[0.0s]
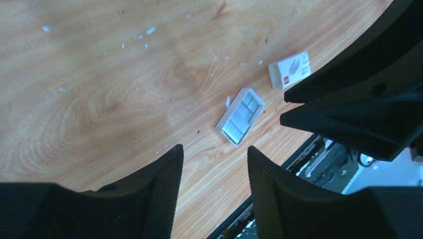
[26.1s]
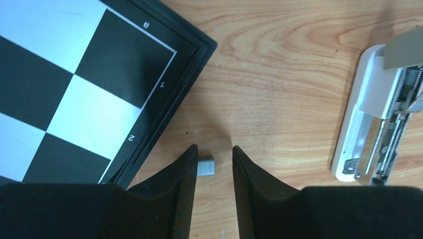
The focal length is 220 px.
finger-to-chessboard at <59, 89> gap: 9.4 cm
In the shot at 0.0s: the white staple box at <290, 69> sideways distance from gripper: right 8.6 cm
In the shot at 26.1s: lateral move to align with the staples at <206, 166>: left 0.6 cm
